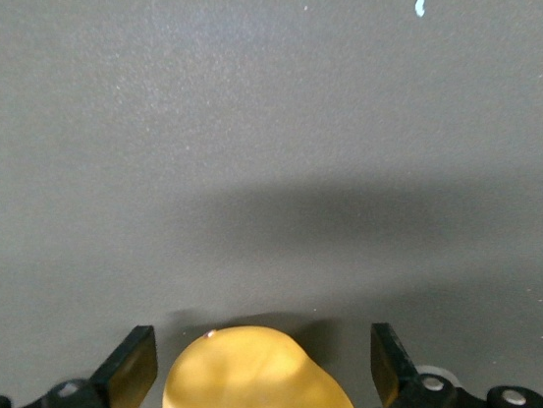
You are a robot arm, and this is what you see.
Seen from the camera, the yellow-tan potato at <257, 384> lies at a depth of 137 mm.
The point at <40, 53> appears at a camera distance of 155 mm.
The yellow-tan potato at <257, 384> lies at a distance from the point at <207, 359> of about 22 mm.
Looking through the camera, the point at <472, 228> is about 157 mm away.
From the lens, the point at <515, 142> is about 151 mm away.
